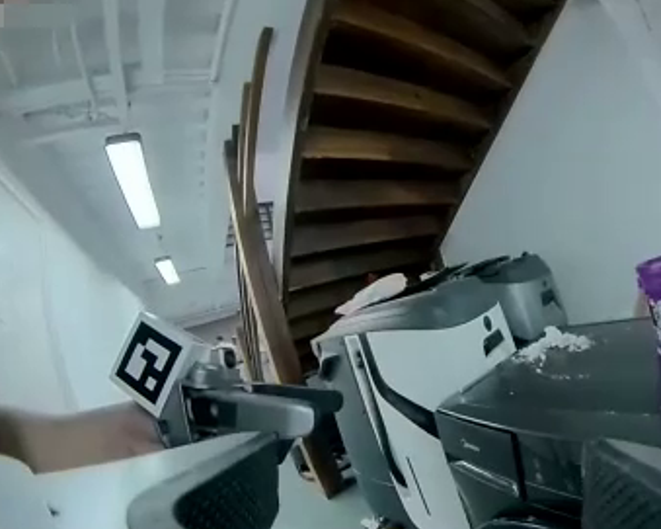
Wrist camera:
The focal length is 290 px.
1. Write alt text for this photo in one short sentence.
A wide-angle view of a white room with a wooden staircase, grey and black appliances, and a hand-held gripper bearing a square black-and-white marker.
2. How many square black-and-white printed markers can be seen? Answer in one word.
One
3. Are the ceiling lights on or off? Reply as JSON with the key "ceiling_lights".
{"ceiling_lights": "on"}
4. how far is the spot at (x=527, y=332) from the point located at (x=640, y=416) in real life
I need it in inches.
40
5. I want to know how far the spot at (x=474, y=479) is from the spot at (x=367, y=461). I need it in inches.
26
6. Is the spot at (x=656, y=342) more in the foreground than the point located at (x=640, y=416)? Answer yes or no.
no
